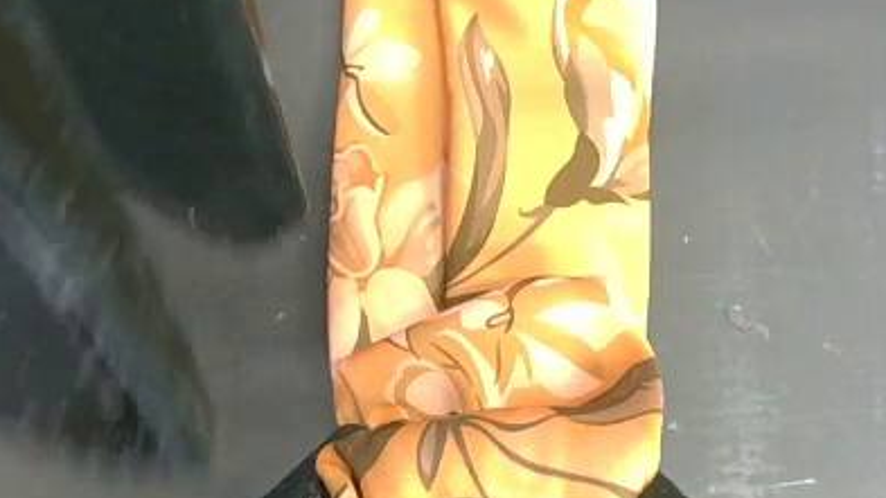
<question>Do you know how far the fingertips are from the fabric seen at (494,366) (cm)?</question>
<answer>2.4 cm</answer>
